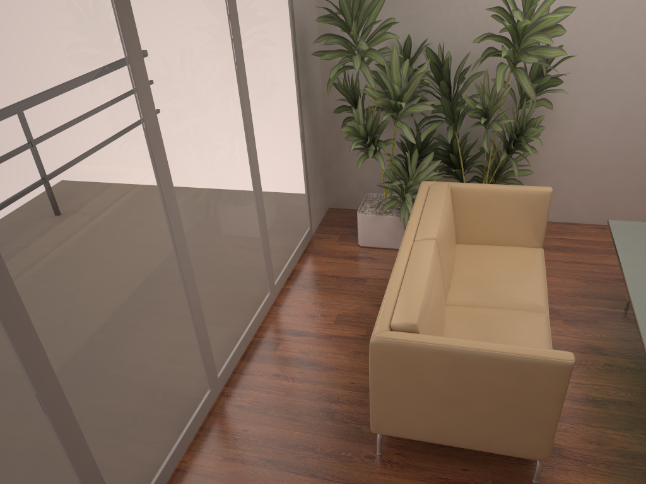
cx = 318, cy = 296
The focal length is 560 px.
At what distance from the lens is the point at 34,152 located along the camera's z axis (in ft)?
5.97

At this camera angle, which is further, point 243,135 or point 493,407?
point 243,135

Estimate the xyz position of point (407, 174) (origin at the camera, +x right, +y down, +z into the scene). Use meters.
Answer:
(0.71, -0.98, 4.50)

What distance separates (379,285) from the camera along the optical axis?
4.28 meters

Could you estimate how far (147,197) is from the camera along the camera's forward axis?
8.08 feet

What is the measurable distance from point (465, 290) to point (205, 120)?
71.5 inches

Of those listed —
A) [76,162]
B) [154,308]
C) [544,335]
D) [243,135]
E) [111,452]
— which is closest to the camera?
[76,162]

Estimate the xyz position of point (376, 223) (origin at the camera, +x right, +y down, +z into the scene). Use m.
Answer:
(0.48, -0.60, 4.61)

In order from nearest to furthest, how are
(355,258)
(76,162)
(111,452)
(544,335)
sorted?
(76,162)
(111,452)
(544,335)
(355,258)

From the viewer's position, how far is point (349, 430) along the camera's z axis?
3.11 meters

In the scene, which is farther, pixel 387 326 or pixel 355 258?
pixel 355 258

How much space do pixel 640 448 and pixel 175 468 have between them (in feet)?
7.97

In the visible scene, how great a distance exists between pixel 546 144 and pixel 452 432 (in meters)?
2.93

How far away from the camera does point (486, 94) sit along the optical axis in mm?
3627

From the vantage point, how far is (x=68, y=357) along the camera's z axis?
208cm

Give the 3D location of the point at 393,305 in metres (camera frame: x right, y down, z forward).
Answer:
(0.36, 0.05, 2.70)

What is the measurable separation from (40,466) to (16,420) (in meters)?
0.24

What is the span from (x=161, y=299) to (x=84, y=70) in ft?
3.48

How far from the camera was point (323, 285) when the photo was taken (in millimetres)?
4319

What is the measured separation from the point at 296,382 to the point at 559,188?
9.55 ft

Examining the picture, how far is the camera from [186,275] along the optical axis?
2.85m

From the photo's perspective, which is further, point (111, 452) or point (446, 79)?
point (446, 79)

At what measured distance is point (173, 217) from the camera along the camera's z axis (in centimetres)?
267
